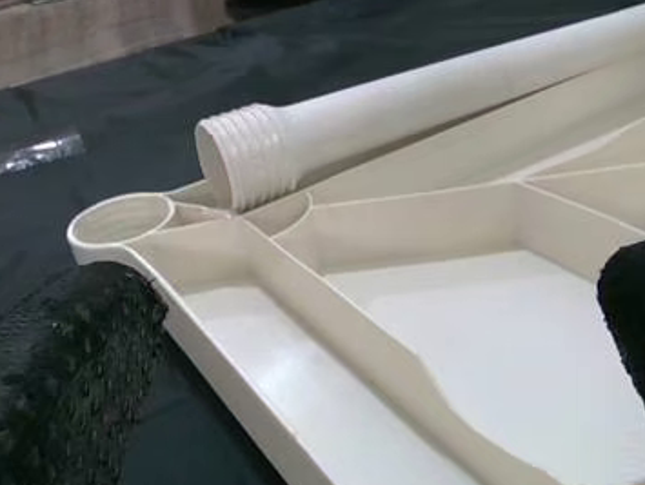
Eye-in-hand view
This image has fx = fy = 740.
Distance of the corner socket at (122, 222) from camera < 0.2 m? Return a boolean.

False

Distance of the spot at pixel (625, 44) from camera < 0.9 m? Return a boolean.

True

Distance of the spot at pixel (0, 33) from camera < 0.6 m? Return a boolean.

False

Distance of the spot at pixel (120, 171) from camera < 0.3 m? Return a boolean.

False

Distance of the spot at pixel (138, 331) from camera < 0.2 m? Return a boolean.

True

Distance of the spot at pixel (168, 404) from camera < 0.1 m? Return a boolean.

False

